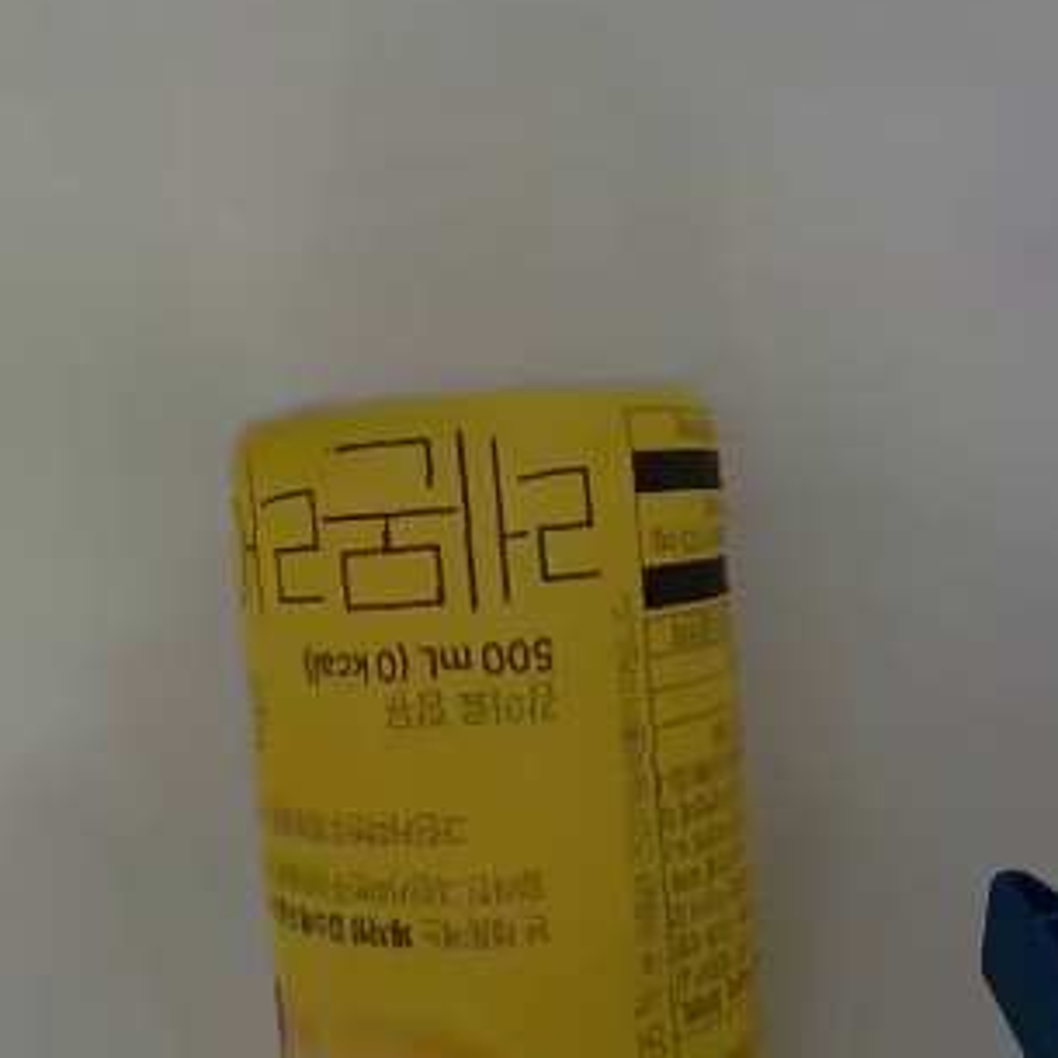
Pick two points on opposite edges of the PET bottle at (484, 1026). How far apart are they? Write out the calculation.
Real size ~ 5.9 cm
Edge pixels: (281, 1043), (762, 1005)
Size in the image = sqrt((762 - 281)**2 + (1043 - 1005)**2) = 482 px
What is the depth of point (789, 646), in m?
0.199
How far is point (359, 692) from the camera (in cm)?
15.2
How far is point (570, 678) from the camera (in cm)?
14.9
